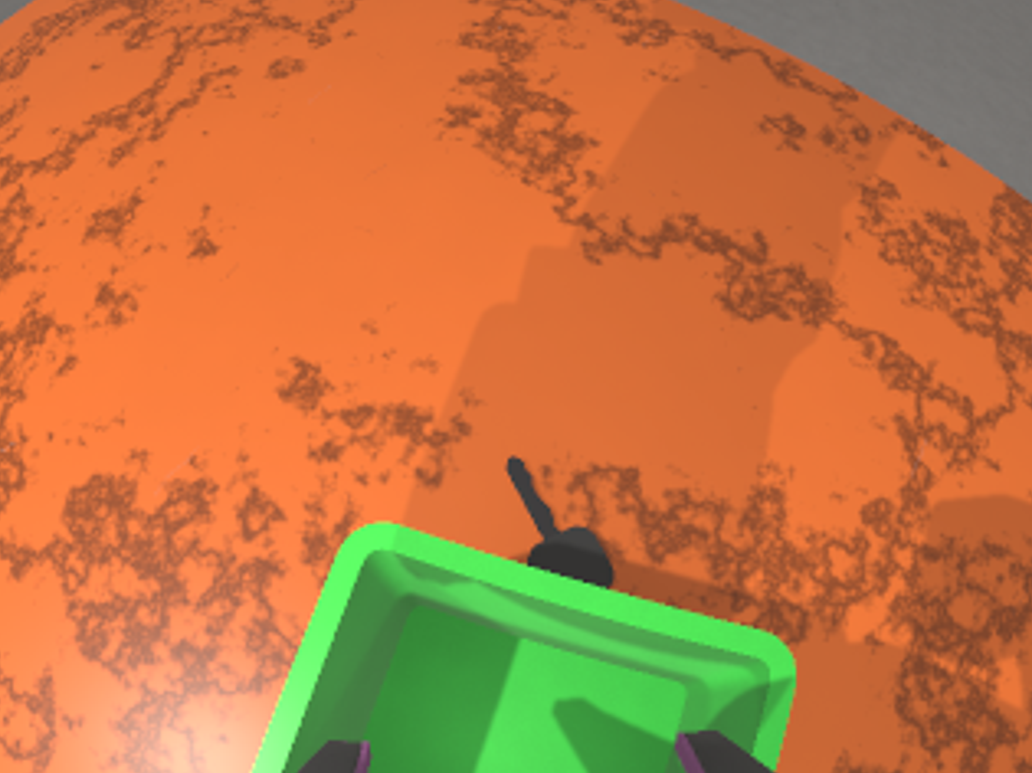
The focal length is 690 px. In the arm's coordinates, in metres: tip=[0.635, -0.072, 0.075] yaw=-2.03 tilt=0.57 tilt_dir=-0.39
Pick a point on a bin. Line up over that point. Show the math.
Bin: at (506, 689)
Spot straight below the gripper: (518, 739)
Gap right in the picture: about -0.004 m
Gap up in the picture: about 0.016 m
Picture right, in the arm's axes = (cos(yaw), sin(yaw)) = (cos(-2.03), sin(-2.03)) = (-0.443, -0.896)
Picture up, in the arm's axes = (-sin(yaw), cos(yaw)) = (0.896, -0.443)
Move = gap right * picture right + gap up * picture up = -0.004 * (-0.443, -0.896) + 0.016 * (0.896, -0.443) = (0.016, -0.004) m
Goal = tip + move = (0.635, -0.072) + (0.016, -0.004) = (0.651, -0.076) m
Distance to move = sqrt(0.016^2 + (-0.004)^2) = 0.016 m
Lined up to begin with (within 0.02 m)? 0.016 < 0.02, so yes
